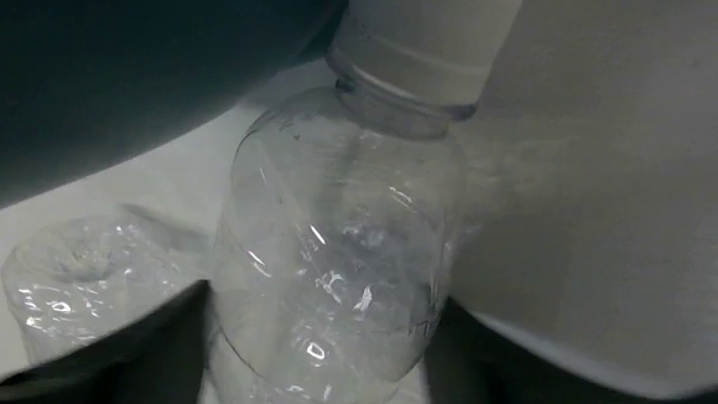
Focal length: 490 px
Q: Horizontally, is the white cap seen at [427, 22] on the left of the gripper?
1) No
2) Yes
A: 1
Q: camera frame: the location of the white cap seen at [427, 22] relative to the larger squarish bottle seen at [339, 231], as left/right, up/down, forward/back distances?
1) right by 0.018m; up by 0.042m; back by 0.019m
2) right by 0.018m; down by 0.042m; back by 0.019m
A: 1
